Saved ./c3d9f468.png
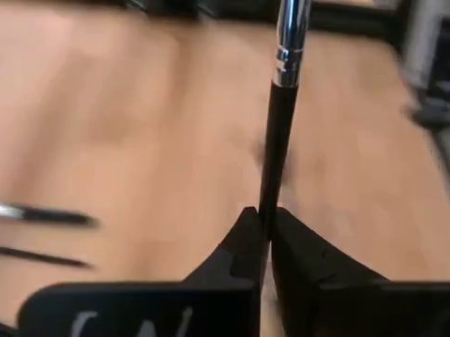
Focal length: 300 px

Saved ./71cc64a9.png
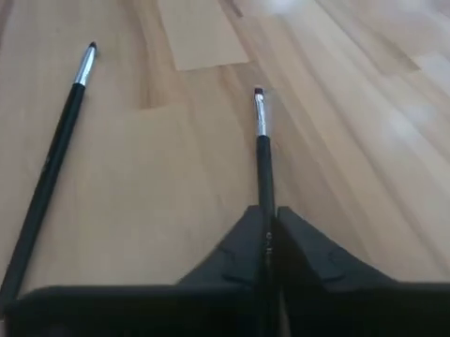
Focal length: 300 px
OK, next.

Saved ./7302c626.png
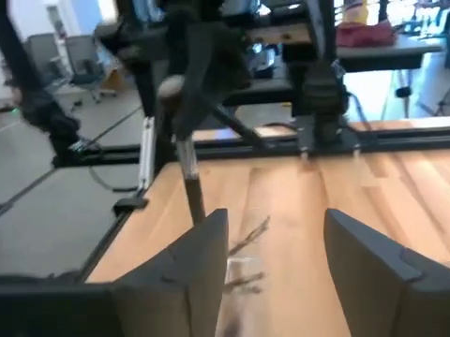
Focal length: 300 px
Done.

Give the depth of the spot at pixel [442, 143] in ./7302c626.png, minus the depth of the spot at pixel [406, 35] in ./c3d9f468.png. 0.124 metres.
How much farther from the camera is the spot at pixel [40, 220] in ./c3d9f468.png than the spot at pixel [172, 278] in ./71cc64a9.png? 0.208 metres.
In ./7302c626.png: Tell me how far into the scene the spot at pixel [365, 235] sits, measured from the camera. About 0.080 metres.
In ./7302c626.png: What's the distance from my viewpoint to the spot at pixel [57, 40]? About 4.013 metres.
